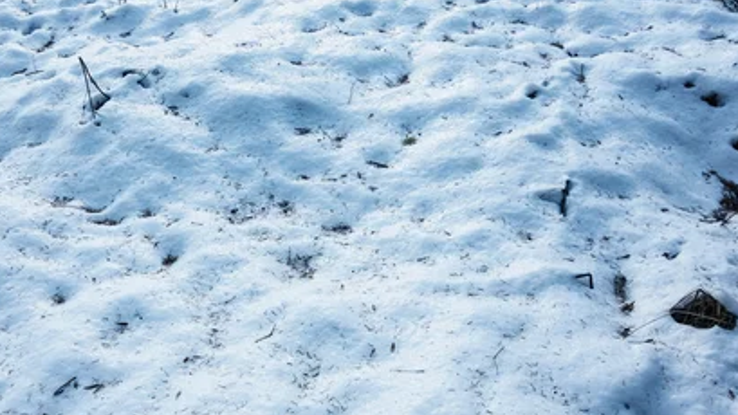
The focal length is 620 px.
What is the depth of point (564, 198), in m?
4.012
